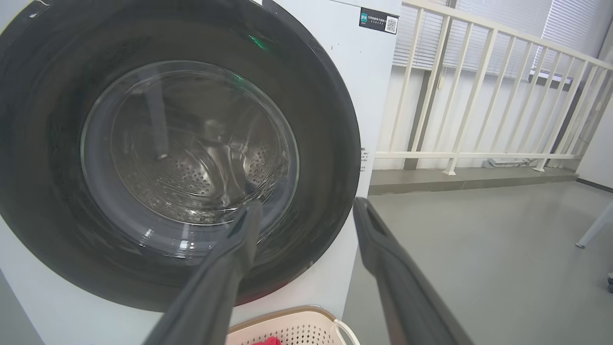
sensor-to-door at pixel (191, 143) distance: 0.36 m
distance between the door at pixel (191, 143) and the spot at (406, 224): 1.08 m
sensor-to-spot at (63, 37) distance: 0.21 m
